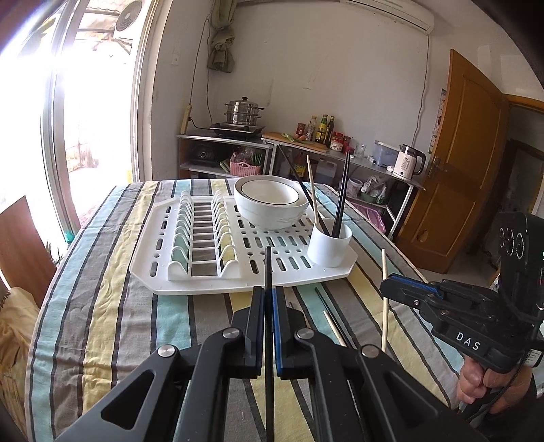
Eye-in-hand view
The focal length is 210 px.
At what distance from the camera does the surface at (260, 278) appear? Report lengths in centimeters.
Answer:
31.1 cm.
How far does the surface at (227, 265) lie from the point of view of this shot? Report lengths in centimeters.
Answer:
28.4 cm.
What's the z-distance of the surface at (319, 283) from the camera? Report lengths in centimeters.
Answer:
33.0 cm.
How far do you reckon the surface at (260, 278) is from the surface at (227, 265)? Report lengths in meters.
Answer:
0.057 m.
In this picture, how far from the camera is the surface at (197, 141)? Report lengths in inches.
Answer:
57.9 in.
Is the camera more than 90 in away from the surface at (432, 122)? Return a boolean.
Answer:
False
